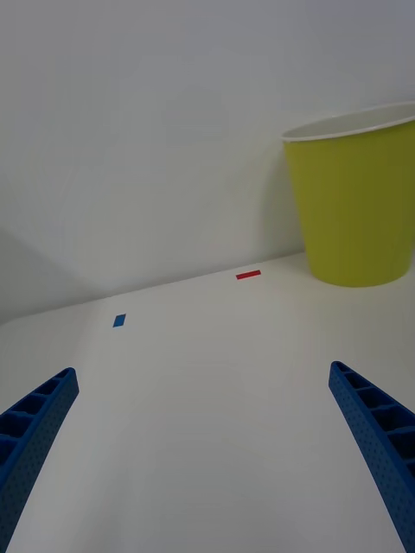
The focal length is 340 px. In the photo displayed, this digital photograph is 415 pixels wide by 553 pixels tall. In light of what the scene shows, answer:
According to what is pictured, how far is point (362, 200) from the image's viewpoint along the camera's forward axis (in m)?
0.43

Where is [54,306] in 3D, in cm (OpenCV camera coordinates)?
(-30.7, 5.6, 68.3)

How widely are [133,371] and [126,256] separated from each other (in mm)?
265

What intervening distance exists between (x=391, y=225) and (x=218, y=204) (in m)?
0.29

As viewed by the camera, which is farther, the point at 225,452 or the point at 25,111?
the point at 25,111

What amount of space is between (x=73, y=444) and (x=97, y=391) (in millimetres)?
77

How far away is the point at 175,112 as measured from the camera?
54.6 cm

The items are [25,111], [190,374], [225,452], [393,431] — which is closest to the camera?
[393,431]

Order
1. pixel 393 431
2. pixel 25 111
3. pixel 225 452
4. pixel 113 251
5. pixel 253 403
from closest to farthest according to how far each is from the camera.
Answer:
pixel 393 431
pixel 225 452
pixel 253 403
pixel 25 111
pixel 113 251

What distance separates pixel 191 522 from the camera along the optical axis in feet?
0.86

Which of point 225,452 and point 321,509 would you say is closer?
point 321,509

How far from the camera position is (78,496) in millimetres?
303

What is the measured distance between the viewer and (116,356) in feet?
1.59

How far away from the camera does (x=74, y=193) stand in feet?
1.93

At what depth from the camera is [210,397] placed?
0.38 metres

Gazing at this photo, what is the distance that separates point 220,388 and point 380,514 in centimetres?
18.8

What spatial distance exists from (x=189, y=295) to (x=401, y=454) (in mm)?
508

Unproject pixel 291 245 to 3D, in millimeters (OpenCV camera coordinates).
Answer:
(169, -64, 670)

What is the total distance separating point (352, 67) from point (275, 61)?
0.13 metres

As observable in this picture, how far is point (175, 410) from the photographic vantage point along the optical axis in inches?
14.56

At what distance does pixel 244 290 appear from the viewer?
0.58m

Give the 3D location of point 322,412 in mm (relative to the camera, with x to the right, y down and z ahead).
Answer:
(111, 129, 324)

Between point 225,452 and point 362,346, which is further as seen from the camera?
point 362,346
